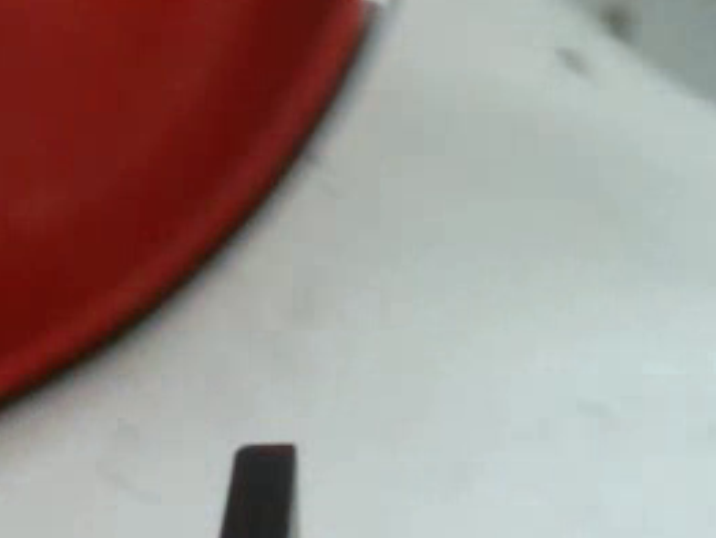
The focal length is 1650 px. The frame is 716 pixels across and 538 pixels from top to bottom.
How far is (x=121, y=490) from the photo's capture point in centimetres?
29.3

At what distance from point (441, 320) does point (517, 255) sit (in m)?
0.019

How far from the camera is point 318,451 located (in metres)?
0.294

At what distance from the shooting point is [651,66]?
307mm

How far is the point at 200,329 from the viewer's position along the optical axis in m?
0.298

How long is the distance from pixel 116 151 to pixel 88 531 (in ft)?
0.222

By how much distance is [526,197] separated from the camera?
30.2 cm

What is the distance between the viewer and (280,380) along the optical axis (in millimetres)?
296

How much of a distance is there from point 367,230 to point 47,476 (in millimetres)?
71

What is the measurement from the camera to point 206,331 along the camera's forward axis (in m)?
0.298

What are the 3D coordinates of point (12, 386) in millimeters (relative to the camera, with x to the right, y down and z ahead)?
(-55, 19, 268)

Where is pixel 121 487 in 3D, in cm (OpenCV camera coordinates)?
(-4.1, 3.8, 29.3)

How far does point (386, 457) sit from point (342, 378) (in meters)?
0.016

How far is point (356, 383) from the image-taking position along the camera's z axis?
0.971ft

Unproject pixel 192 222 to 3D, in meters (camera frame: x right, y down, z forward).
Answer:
(-0.027, -0.008, 0.268)

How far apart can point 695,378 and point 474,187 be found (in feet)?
0.172

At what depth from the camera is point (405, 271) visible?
0.300 metres

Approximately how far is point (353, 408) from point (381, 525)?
2.1 cm
